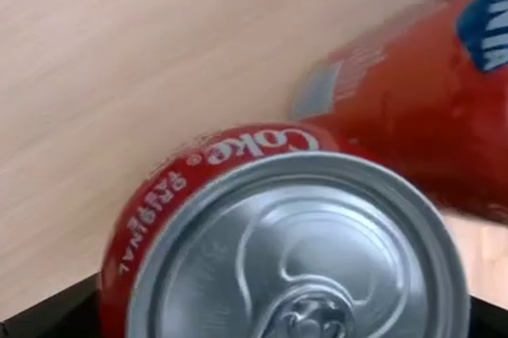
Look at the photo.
- If the red Coke can at (x=291, y=300) were shoved sideways into the blue-labelled can at (x=475, y=111), which side of the red Coke can at (x=291, y=300) would take the hit, left or right, as the camera sees it?
a: right b: left
- a
- A pointer held at the red Coke can at (x=291, y=300) should indicate the blue-labelled can at (x=475, y=111). Which way in the image does it aim horizontally, right or left?
a: left b: right
- b
- Scanning this photo from top to bottom, which of the blue-labelled can at (x=475, y=111) or the red Coke can at (x=291, y=300) do you reach last?
a: the blue-labelled can b: the red Coke can
- b
